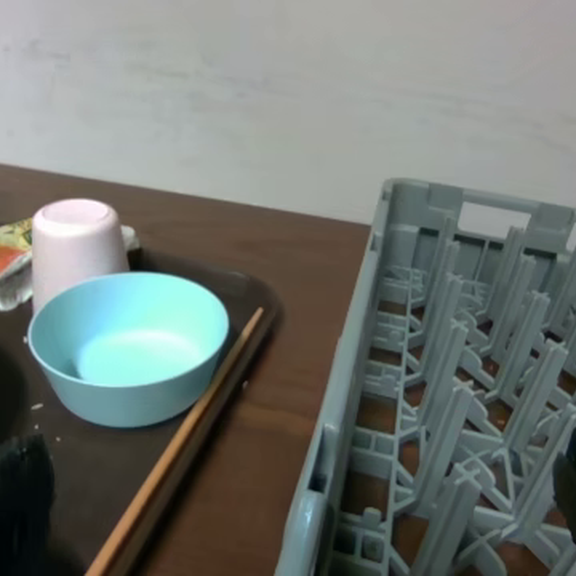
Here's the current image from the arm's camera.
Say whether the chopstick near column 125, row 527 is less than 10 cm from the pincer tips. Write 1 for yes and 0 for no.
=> 0
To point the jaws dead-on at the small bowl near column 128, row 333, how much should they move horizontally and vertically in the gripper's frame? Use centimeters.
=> left: 12.2 and down: 11.5
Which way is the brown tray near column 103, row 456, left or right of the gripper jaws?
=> left
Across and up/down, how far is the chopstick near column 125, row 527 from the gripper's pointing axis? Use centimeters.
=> left: 8.2 and down: 13.6
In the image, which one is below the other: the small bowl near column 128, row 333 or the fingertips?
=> the fingertips
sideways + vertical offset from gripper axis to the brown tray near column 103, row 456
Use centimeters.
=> left: 10.8 and down: 13.4
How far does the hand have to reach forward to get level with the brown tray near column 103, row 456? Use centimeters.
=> 14.8
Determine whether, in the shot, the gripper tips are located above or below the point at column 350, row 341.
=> below
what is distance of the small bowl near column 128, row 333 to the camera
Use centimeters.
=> 37.2
